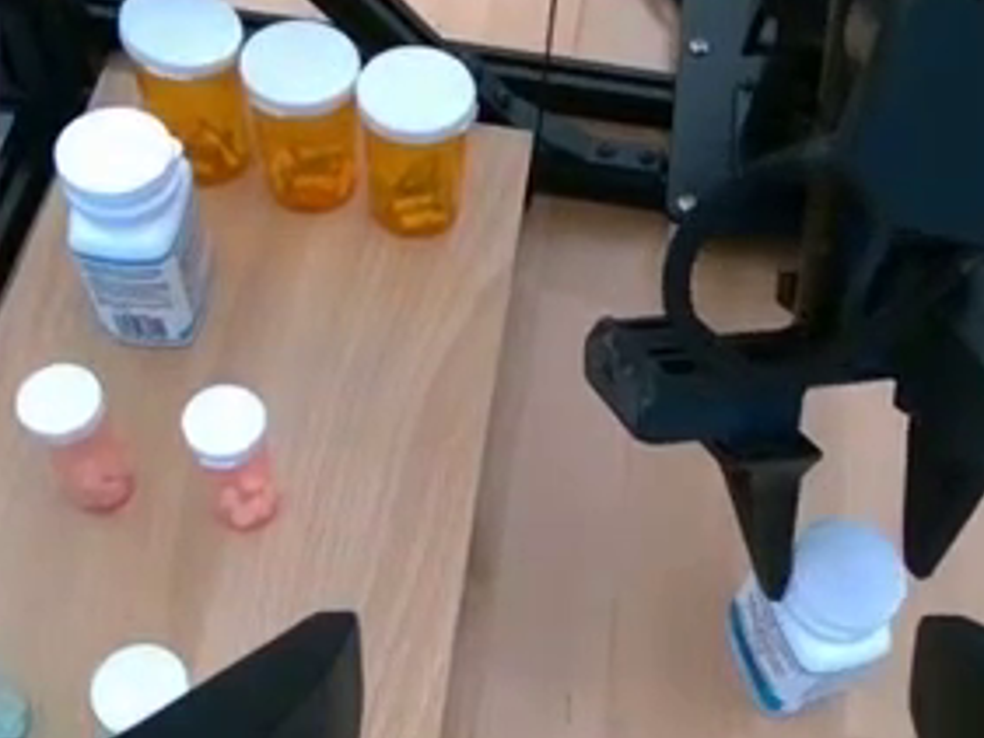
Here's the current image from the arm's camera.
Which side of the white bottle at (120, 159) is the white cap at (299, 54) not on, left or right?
Left
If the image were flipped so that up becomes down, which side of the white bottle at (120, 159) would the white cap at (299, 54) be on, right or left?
Right
